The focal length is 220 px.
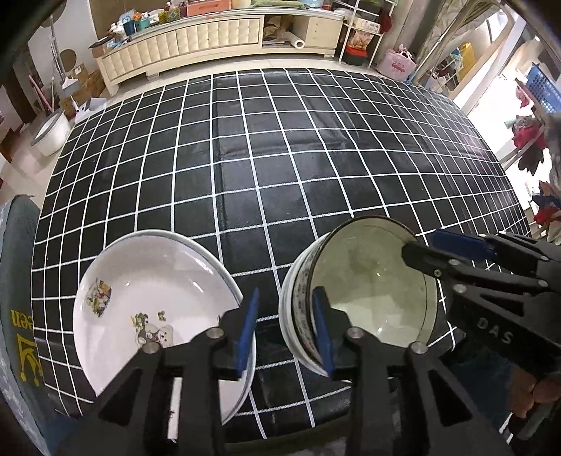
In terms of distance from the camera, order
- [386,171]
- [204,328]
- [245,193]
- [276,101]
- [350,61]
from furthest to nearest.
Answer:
[350,61], [276,101], [386,171], [245,193], [204,328]

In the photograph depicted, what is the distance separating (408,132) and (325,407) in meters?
0.449

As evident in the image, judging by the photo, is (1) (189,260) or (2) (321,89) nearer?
(1) (189,260)

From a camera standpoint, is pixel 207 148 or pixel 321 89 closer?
pixel 207 148

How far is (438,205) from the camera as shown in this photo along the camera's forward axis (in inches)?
10.58

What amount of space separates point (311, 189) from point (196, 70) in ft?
4.763

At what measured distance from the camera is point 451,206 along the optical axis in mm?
274

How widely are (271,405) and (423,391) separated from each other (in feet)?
0.567

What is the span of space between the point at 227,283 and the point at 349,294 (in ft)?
0.289

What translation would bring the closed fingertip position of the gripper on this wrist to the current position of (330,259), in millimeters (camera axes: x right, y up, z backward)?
(30, 19, -6)

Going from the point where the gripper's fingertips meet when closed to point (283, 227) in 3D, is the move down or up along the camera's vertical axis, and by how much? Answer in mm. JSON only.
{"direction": "up", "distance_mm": 43}

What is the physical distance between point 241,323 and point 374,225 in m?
0.100

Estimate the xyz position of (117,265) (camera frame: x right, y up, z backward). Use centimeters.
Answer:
(-15.5, -2.8, -15.5)

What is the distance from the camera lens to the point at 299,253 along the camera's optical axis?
0.219 meters

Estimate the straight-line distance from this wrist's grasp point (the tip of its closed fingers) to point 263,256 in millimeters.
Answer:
86

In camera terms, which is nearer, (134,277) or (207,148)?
(134,277)

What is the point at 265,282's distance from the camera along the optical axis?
0.671 ft

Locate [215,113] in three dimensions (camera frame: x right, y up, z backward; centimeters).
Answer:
(-10.7, 19.0, -28.5)

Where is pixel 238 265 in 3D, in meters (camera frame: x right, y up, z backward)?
(-0.044, -0.030, -0.207)

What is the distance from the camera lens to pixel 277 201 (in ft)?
0.779

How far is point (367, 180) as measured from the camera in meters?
0.264

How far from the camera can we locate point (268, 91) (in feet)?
1.049

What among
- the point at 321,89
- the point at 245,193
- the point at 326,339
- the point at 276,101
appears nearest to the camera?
the point at 326,339

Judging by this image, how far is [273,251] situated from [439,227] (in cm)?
24.4

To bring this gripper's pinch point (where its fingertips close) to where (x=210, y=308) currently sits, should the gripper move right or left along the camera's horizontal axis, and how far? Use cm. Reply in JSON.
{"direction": "left", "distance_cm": 6.0}

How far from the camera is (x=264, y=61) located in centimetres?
112.3

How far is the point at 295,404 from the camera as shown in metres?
0.161
